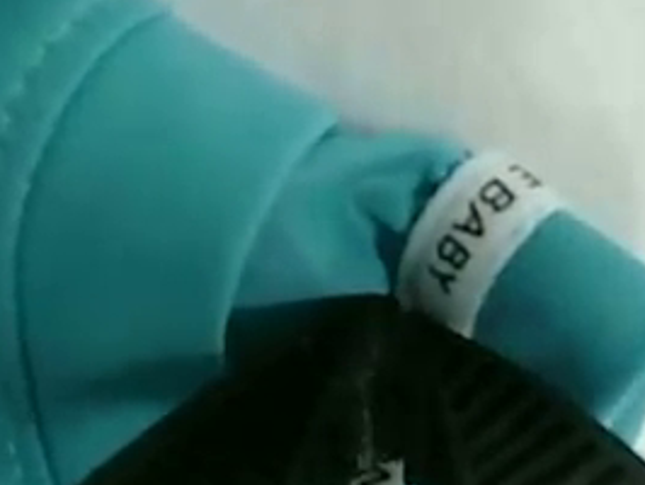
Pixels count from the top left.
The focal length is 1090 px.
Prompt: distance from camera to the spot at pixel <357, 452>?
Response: 0.116 m

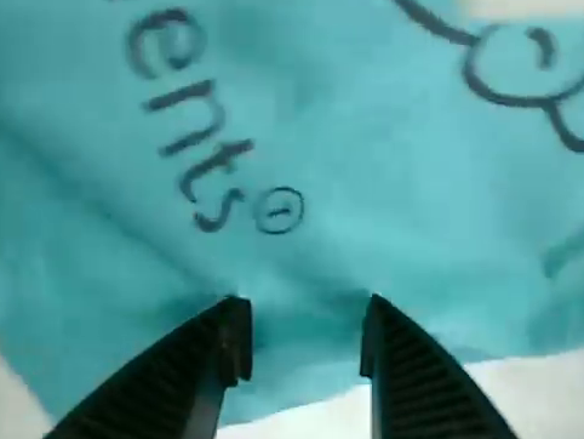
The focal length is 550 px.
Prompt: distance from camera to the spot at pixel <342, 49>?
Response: 0.103 m

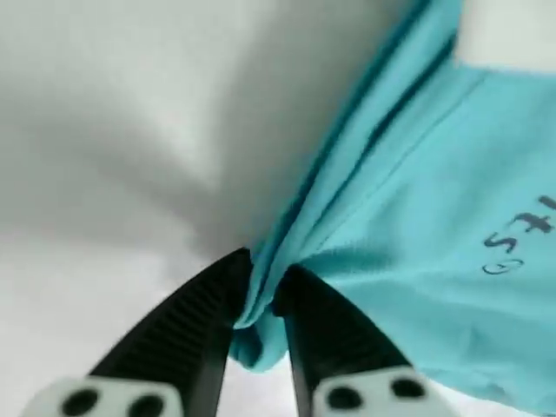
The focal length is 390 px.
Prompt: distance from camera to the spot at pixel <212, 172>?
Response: 0.110 m

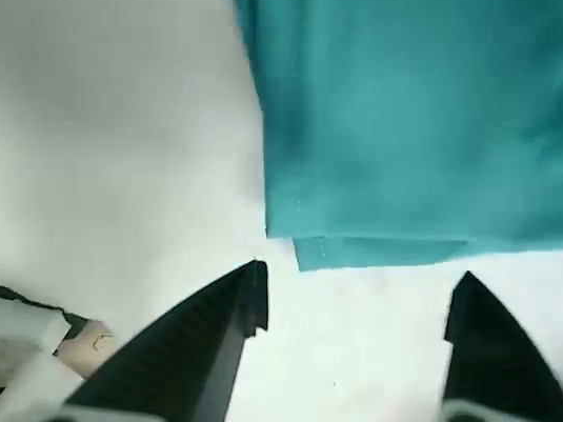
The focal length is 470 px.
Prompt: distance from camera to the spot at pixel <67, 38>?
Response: 0.137 m

